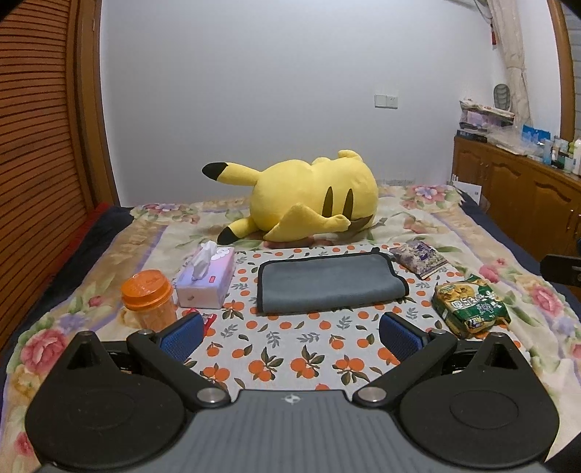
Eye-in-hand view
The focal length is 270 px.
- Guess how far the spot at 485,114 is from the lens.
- 137.7 cm
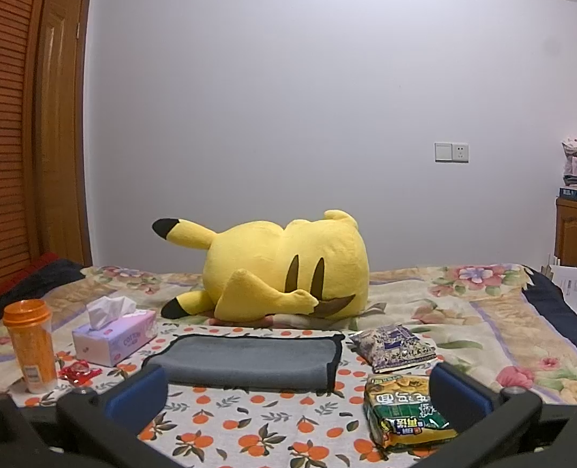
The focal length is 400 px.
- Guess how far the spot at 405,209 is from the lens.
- 188.4 cm
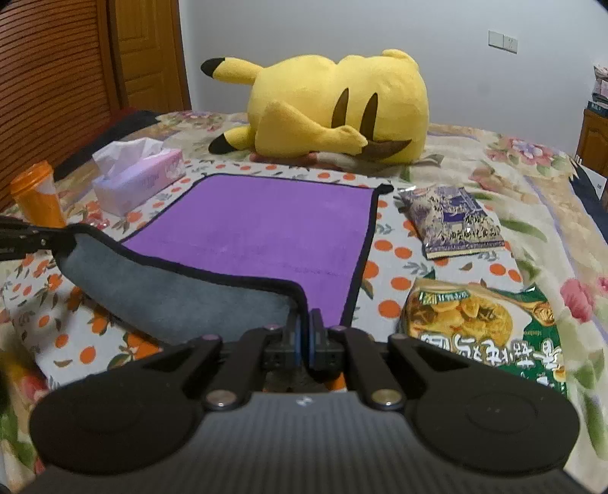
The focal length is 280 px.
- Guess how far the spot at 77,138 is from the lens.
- 64.6 cm
